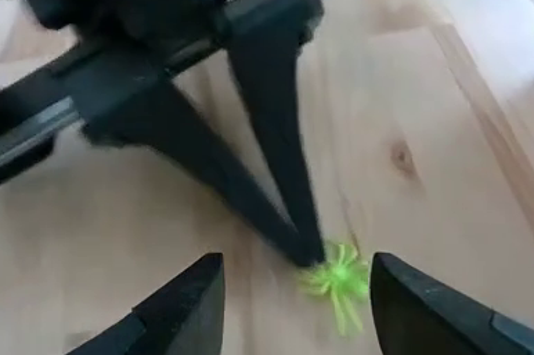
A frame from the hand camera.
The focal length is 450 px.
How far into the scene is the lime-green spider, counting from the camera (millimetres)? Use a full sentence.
The z-distance from the camera to the lime-green spider is 151 mm.
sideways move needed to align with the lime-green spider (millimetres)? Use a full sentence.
The lateral move that lines the hand up with the lime-green spider is 14 mm to the right.
